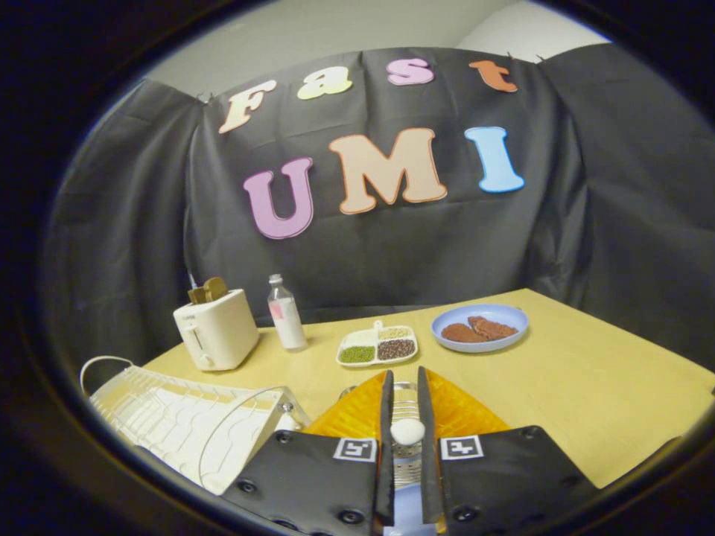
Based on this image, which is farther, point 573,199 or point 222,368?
point 573,199

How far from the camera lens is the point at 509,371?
0.281 m

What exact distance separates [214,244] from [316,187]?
501 millimetres

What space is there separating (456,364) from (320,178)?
0.798 metres

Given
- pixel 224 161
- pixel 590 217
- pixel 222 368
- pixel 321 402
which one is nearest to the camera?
pixel 321 402

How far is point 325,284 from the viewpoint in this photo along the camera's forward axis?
900mm

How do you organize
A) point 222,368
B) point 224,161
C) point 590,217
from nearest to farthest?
point 222,368
point 590,217
point 224,161

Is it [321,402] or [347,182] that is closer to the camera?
[321,402]

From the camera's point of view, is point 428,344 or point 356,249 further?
point 356,249

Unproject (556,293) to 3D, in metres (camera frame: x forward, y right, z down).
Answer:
(0.641, 0.690, 0.099)

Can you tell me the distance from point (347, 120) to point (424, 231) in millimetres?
588

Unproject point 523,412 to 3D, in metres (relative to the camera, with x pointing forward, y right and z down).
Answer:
(0.189, 0.185, 0.199)

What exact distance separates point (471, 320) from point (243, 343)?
0.536m

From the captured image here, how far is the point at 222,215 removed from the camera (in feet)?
2.862

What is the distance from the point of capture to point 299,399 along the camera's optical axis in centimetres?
32.8

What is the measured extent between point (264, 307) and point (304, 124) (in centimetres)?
84.7

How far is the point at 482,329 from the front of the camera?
1.374 feet

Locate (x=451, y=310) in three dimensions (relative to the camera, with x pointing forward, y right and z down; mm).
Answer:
(527, 216, 115)

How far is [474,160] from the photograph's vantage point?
0.718 m

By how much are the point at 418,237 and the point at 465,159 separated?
374mm

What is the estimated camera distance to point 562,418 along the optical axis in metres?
0.147

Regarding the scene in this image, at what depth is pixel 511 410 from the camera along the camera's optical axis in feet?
0.658

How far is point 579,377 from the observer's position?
20.0 centimetres
